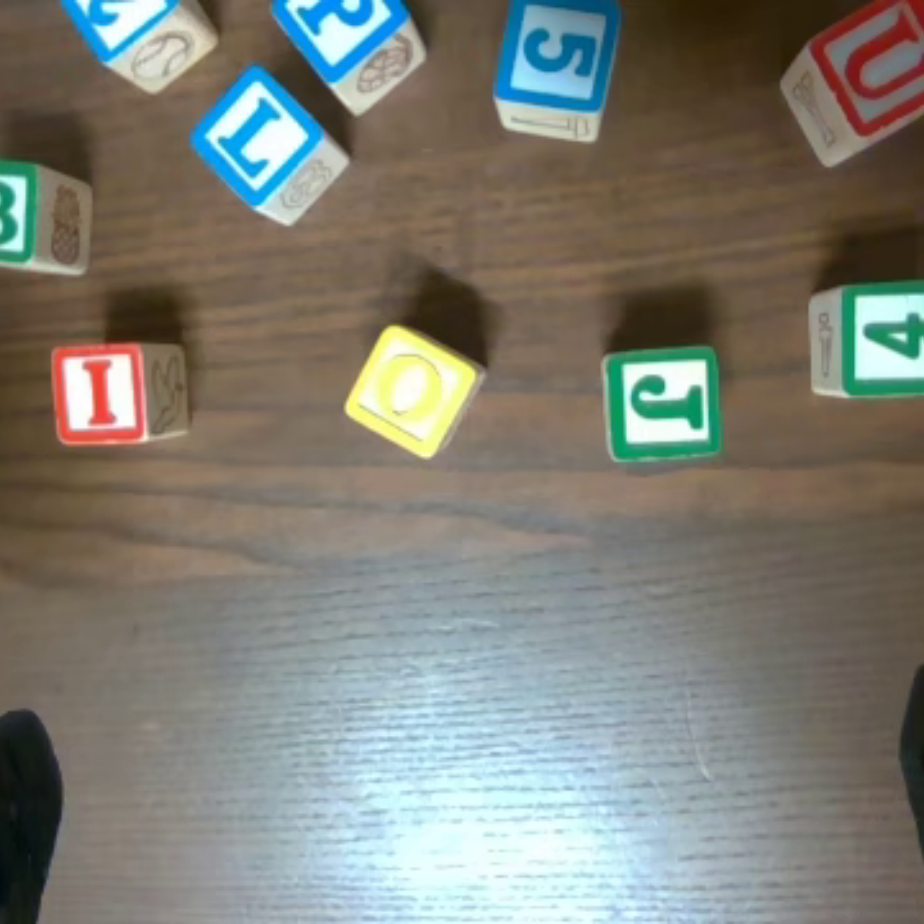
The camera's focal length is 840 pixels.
Query: How distant is the yellow-faced cube @ x=419, y=381 from the gripper fingertips?
Result: 15.4 cm
Query: Forward distance along the approach axis, fingertips to the green-faced cube @ x=886, y=332?
Result: 14.2 cm
Query: At what distance from the camera does the green cube @ x=19, y=209 appear?
Result: 24.8 cm
Query: Horizontally speaking, is the green cube @ x=19, y=209 right of the tool tip?
Result: no
Query: Is the gripper lined up with the green-faced cube @ x=886, y=332 to within 5 cm?
Result: no
